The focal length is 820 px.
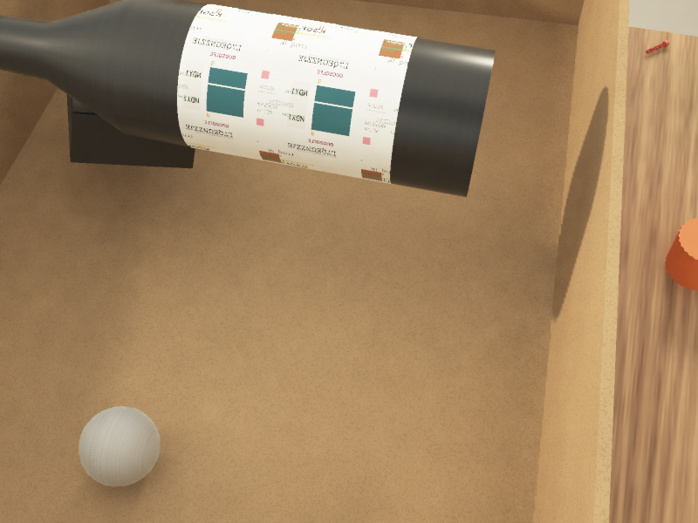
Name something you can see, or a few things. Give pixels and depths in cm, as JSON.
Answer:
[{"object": "ball", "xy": [119, 446], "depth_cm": 42.7}]

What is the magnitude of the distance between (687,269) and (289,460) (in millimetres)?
269

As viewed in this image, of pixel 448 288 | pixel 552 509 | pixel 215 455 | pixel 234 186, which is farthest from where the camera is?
pixel 234 186

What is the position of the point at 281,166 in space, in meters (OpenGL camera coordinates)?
(-0.048, 0.068, -0.586)

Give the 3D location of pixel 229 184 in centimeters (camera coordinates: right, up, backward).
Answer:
(-8.4, 5.4, -57.8)

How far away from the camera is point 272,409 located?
0.480 meters

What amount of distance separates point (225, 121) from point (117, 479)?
0.641 feet

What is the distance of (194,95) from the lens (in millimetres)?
407

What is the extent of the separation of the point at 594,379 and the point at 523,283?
0.212 meters

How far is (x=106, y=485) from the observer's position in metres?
0.457

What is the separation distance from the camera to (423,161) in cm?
40.1

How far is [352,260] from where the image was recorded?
53.8cm

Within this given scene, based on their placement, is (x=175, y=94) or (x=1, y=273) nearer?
(x=175, y=94)

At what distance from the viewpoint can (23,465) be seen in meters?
0.465

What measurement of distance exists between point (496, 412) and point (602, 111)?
0.585ft

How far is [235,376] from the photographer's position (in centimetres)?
49.2

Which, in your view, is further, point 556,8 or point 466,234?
point 556,8

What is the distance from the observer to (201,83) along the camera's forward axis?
40.4cm
